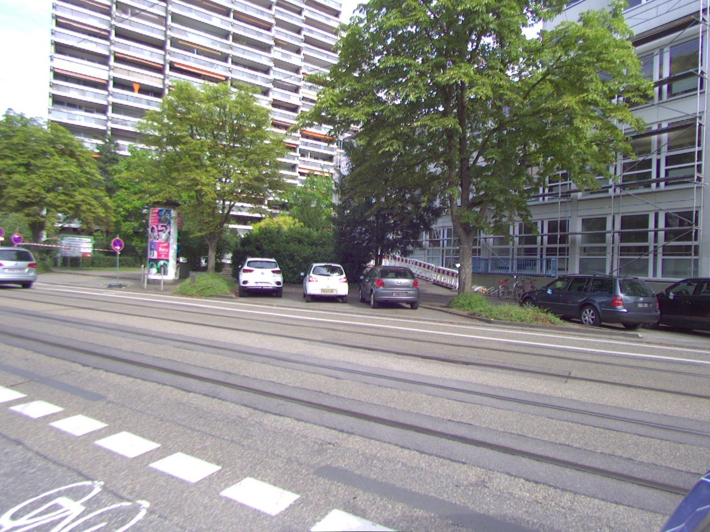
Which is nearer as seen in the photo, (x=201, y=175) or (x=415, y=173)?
(x=415, y=173)

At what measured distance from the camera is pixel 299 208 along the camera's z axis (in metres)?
49.6

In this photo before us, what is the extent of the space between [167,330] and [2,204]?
31796mm

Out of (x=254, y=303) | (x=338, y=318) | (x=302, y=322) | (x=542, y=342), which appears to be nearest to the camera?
(x=542, y=342)

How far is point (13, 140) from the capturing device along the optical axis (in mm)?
28995

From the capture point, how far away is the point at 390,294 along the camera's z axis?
14.7 metres

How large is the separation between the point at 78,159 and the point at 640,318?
1398 inches

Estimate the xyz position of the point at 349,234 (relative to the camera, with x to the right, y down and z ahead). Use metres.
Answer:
(-0.23, -1.46, 21.26)

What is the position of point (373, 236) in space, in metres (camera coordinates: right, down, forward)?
(0.90, -1.36, 20.90)

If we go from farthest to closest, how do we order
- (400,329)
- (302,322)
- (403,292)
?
(403,292) > (302,322) > (400,329)

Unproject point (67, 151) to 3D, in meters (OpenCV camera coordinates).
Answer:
(-20.51, -7.87, 31.65)

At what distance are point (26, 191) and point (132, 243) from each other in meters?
14.2

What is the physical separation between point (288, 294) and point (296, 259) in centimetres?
411

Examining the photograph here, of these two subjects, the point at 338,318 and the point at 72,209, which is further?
the point at 72,209

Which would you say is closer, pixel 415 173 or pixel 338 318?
pixel 338 318

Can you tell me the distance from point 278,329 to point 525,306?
356 inches

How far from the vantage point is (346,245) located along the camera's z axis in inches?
876

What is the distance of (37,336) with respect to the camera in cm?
793

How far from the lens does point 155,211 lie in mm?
22782

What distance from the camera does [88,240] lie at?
42.2 metres

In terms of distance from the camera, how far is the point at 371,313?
13.8 meters

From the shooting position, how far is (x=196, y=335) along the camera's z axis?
848 centimetres

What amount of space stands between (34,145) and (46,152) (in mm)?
1252
